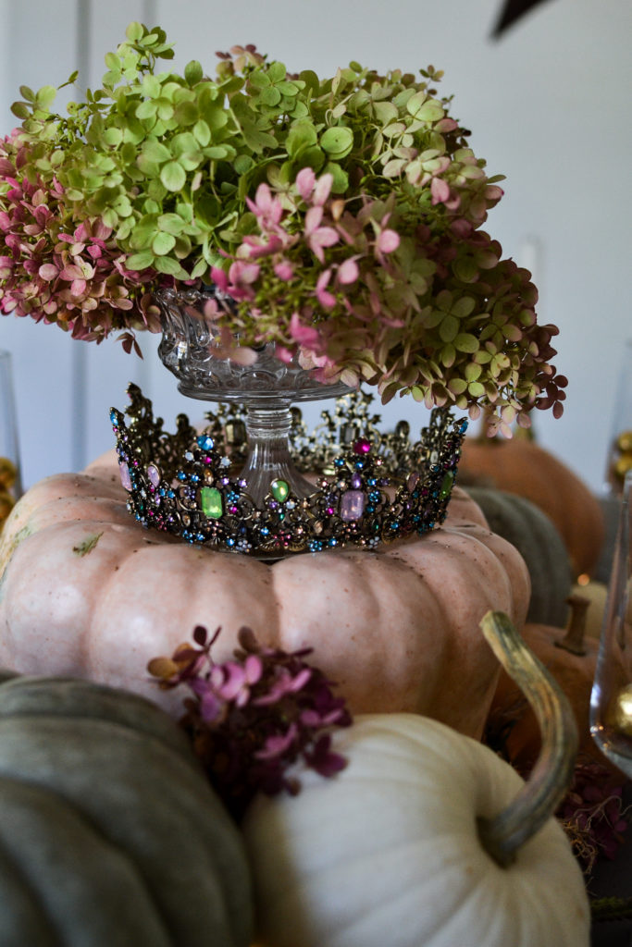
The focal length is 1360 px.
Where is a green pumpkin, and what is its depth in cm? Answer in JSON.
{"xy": [530, 550], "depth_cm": 86.4}
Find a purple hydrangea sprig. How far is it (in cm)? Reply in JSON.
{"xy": [254, 714], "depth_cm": 48.8}
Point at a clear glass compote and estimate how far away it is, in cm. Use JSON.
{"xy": [239, 387], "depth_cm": 60.5}
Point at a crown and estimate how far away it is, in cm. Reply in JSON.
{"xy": [289, 521], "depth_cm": 59.0}
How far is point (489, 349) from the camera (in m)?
0.550
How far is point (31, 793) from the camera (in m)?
0.438
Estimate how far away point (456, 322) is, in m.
0.545
